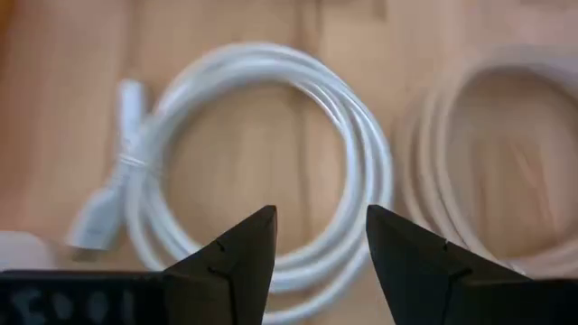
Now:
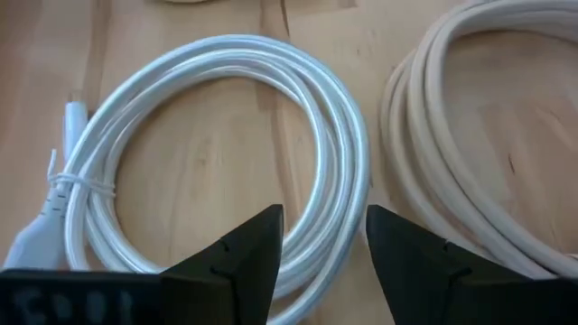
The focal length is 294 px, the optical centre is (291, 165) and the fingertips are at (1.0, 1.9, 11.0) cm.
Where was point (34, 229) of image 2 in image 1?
[101, 202]
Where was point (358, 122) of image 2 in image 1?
[382, 143]
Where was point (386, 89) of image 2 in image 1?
[402, 112]
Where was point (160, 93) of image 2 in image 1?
[209, 94]
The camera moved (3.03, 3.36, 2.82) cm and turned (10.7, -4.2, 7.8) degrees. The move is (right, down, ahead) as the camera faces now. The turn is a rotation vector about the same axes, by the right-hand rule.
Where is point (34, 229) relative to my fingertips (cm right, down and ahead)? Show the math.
Match in image 1: (101, 202)
Lens distortion: small
Without the rotation = (101, 202) rotated by (-10.7, 4.2, -7.8) degrees = (132, 281)
Parallax in x = 132 - 34 = 98 px
Pixels from centre = 132 - 291 = -159 px
Depth = (focal length × move right - pixels from centre × move ahead) / parallax = (294 × 3.03 - (-159) × 2.82) / 98 = (890.82 - (-448.38)) / 98 = 1339.2 / 98 = 13.7 cm
Right of the camera ≈ -12.2 cm
Down from the camera ≈ 3.0 cm
From the fingertips = (right, down, depth) - fingertips = (-12.2, 3.0, 13.7) - (1.0, 1.9, 11.0) = (-13.2, 1.1, 2.7) cm
Between the fingers? no
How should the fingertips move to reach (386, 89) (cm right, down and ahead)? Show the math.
Match in image 1: (402, 112)
Lens distortion: small
Without the rotation = (402, 112) rotated by (-10.7, 4.2, -7.8) degrees = (420, 150)
Parallax in y = 150 - 89 = 61 px
Pixels from centre = 150 - 165 = -15 px
Depth = (focal length × move down - pixels from centre × move ahead) / parallax = (294 × 3.36 - (-15) × 2.82) / 61 = (987.84 - (-42.3)) / 61 = 1030.14 / 61 = 16.9 cm
Right of the camera = (x - centre x) × depth / focal length = (386 - 291) × 16.9 / 294 = 5.5 cm
Down from the camera = (y - centre y) × depth / focal length = (89 - 165) × 16.9 / 294 = -4.4 cm
From the fingertips = (right, down, depth) - fingertips = (5.5, -4.4, 16.9) - (1.0, 1.9, 11.0) = (4.5, -6.3, 5.9) cm
Between the fingers? no
